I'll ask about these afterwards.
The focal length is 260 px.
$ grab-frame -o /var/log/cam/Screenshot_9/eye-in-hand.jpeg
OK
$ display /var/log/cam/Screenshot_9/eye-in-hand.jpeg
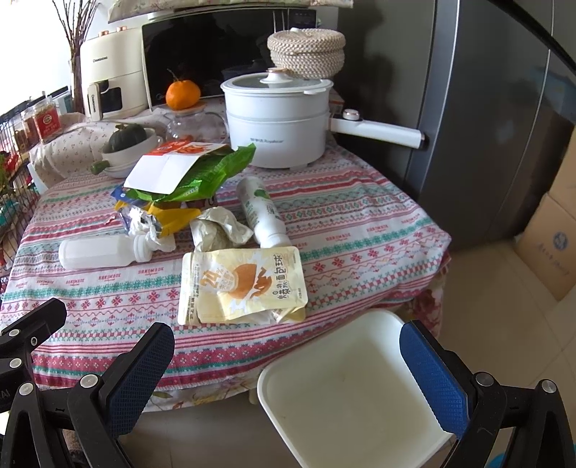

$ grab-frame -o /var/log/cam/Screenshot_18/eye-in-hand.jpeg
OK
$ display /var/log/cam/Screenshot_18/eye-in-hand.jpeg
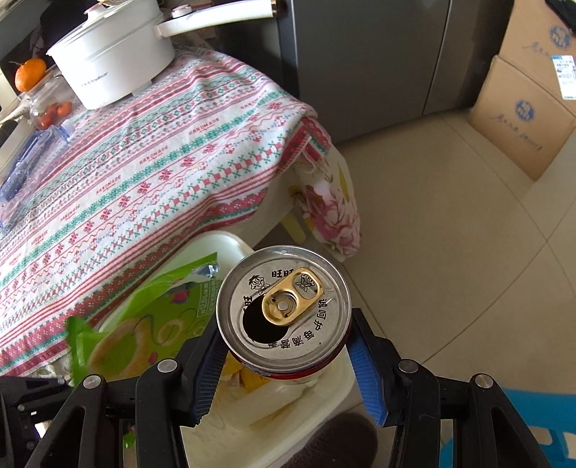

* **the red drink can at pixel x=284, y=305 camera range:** 7.9cm
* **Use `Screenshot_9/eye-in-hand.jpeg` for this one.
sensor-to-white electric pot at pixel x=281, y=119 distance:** 46.5cm
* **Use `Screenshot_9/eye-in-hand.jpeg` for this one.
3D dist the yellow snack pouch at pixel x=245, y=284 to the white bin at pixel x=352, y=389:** 27.7cm
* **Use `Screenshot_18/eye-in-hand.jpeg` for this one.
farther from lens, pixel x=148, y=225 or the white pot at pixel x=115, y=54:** the white pot at pixel x=115, y=54
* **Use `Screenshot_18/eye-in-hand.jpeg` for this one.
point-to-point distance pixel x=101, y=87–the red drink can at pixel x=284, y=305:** 49.8cm
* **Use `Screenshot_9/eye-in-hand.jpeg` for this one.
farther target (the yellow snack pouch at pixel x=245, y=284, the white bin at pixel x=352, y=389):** the white bin
